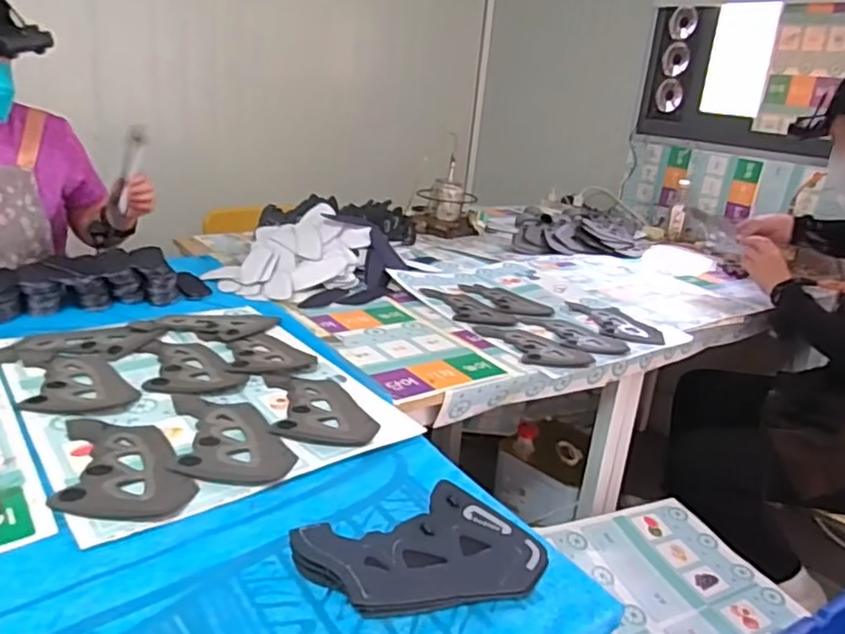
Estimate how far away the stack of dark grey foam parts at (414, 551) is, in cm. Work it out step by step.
Endpoints: (296, 568), (528, 532)
Physical size ≈ 21.0 cm
Size in pixels = √((528 - 296)² + (568 - 532)²) = 235 px
Focal length ≈ 650 px
Distance from the camera = focal length · physical size / size in pixels = 650 · 21.0 / 235 = 58.1 cm
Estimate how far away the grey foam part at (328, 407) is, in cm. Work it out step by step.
Endpoints: (272, 424), (378, 432)
Physical size ≈ 13.6 cm
Size in pixels = √((378 - 272)² + (432 - 424)²) = 106 px
Distance from the camera = focal length · physical size / size in pixels = 650 · 13.6 / 106 = 83.4 cm
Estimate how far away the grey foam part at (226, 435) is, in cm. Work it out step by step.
Endpoints: (172, 397), (296, 462)
Physical size ≈ 16.2 cm
Size in pixels = √((296 - 172)² + (462 - 397)²) = 140 px
Distance from the camera = focal length · physical size / size in pixels = 650 · 16.2 / 140 = 75.2 cm
